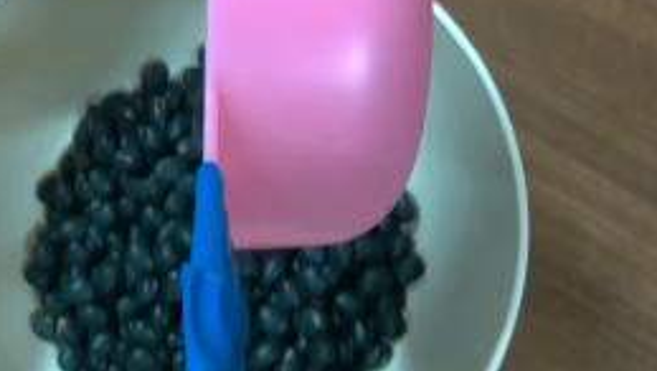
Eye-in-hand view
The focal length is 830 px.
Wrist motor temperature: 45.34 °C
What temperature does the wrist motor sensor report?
45.34 °C
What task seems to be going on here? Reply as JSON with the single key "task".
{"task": "scooping small dark bean-like pieces from a bowl"}
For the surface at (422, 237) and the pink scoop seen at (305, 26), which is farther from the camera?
the surface at (422, 237)
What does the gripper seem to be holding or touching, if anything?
A pink plastic scoop or cup
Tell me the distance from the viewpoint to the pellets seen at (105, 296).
9.9 inches
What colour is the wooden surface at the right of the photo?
The wooden surface is brown.
